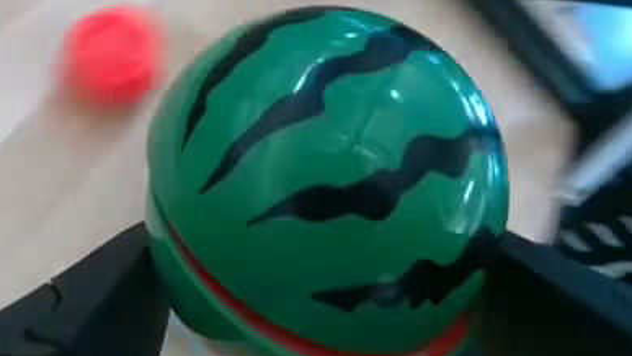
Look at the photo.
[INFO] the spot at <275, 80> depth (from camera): 75 millimeters
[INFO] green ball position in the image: <325, 188>
